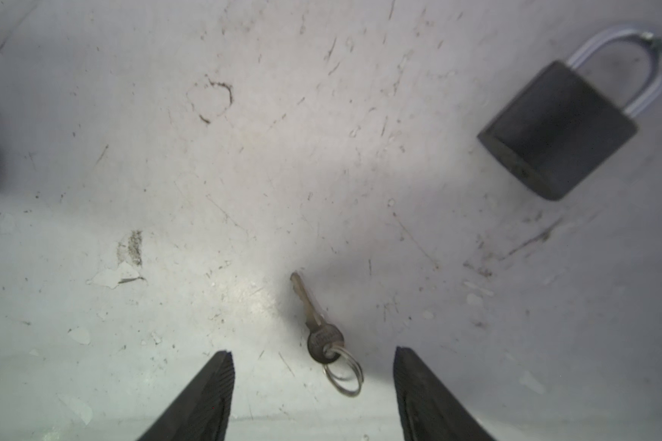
> If you cut the photo vertically between the key seen at (324, 335) and the black padlock seen at (559, 128), would the black padlock seen at (559, 128) be on the left-hand piece?
no
> Say the black padlock seen at (559, 128) is blown leftward. Does it drift toward the edge or the middle of the image?
the middle
> Scanning upward from the bottom edge of the image, which of the black padlock seen at (559, 128) or the key seen at (324, 335) do you hit first?
the key
